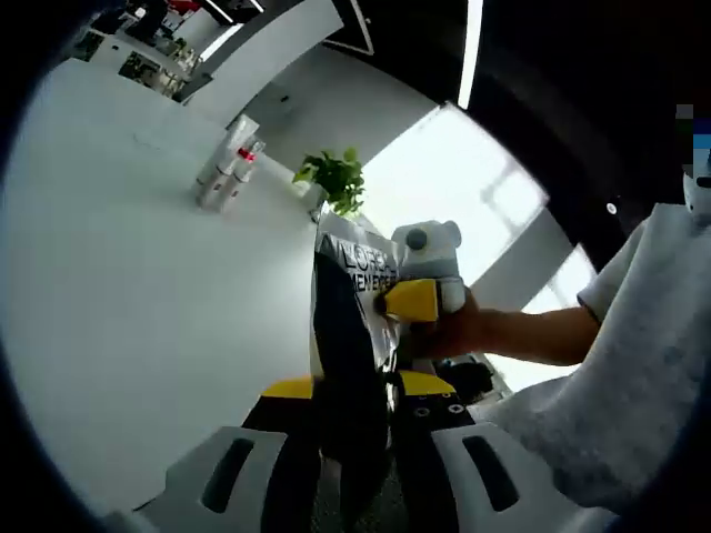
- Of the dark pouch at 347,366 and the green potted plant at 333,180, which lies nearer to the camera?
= dark pouch
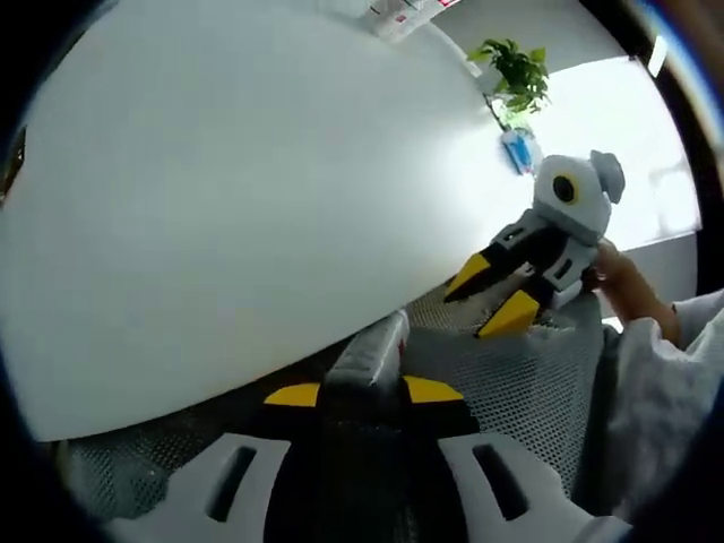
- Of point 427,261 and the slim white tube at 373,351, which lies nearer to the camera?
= slim white tube at 373,351
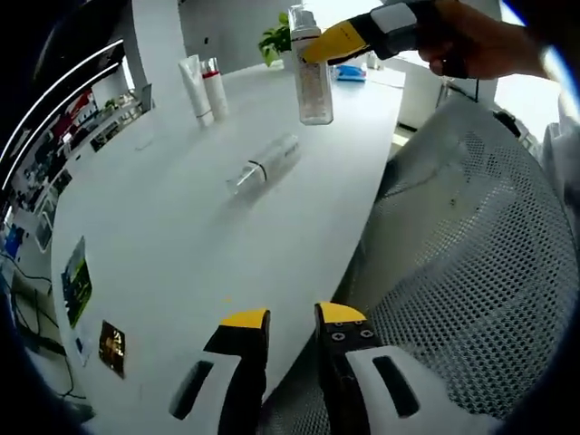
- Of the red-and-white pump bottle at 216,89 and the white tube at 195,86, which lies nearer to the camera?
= white tube
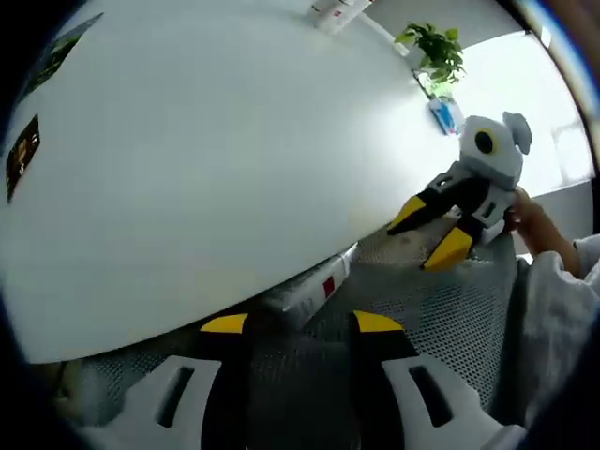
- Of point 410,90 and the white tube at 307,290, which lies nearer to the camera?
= white tube at 307,290
